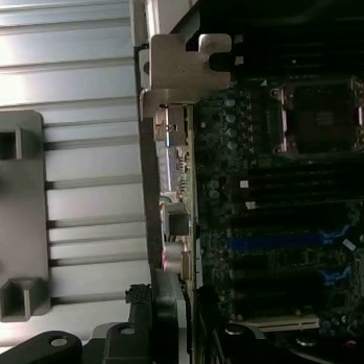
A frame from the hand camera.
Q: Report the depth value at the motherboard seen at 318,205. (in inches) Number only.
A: 16.3
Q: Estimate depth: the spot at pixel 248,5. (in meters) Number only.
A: 0.332
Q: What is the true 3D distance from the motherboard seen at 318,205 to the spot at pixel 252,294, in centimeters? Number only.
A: 11.0
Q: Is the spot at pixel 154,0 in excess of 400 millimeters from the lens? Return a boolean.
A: False
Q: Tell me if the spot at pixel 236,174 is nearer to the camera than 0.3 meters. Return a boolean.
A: False
